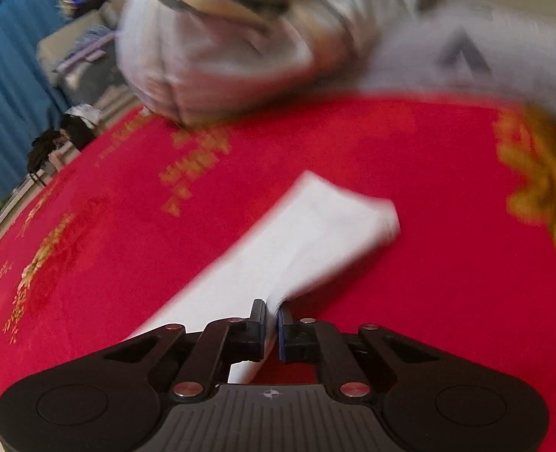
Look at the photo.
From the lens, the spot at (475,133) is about 237 mm away.
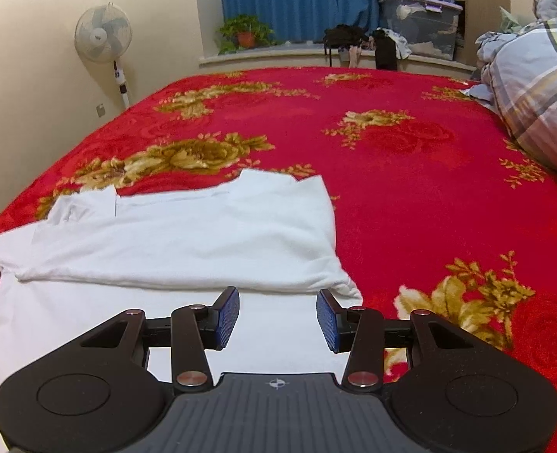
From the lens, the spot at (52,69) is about 1232 mm away.
